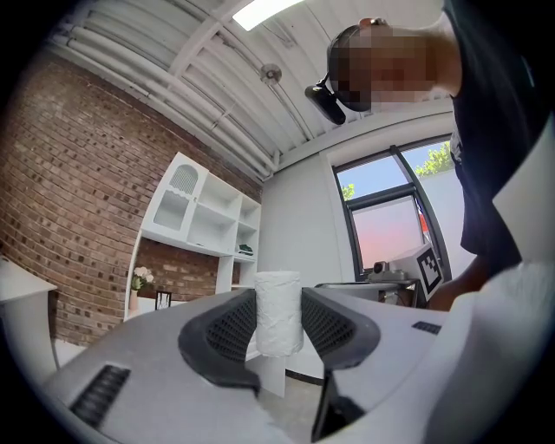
distance from camera to the spot at (x=385, y=173) = 54 in
nearest pick (the spot at (x=203, y=243), the spot at (x=316, y=214)) = the spot at (x=203, y=243)
the spot at (x=185, y=173) camera distance = 35 in
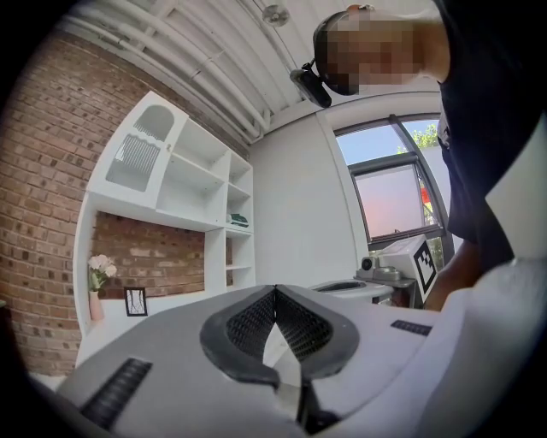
distance from camera to the spot at (x=371, y=300) = 4 in
nearest pick (the spot at (x=279, y=197), the spot at (x=320, y=199)) = the spot at (x=320, y=199)
the spot at (x=234, y=158) camera distance = 43 in
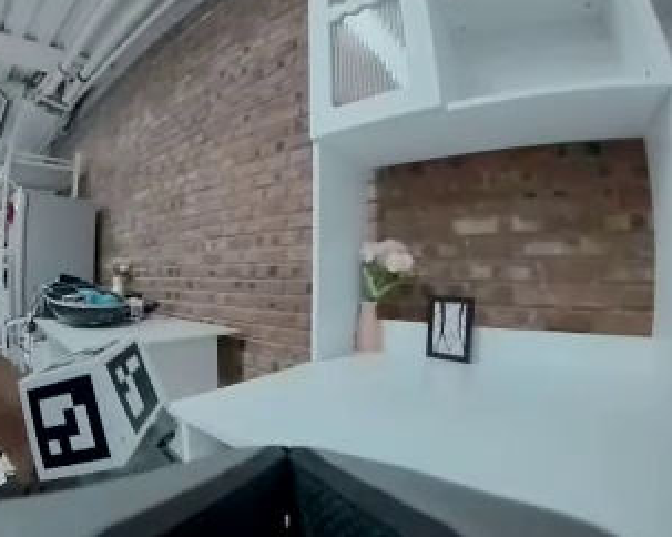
distance from camera to the spot at (x=307, y=320) = 47 in
nearest pick (the spot at (x=85, y=467), the spot at (x=136, y=61)) = the spot at (x=85, y=467)
the spot at (x=440, y=163) camera distance = 37 in
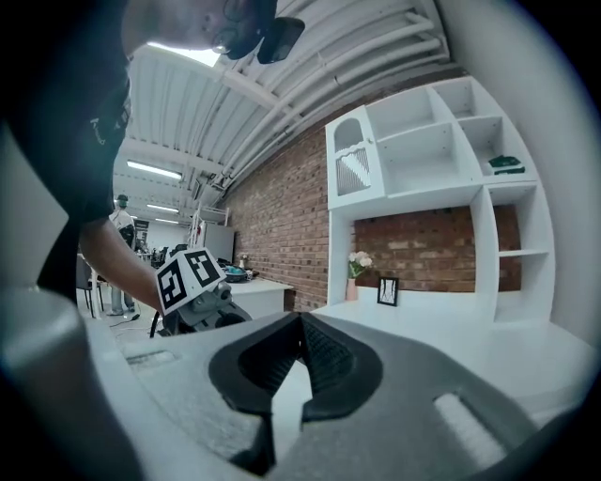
distance from camera to the spot at (x=307, y=211) = 54 in
nearest pick (the spot at (x=358, y=266), the spot at (x=228, y=240)) = the spot at (x=358, y=266)
the spot at (x=379, y=183) camera distance = 23 in
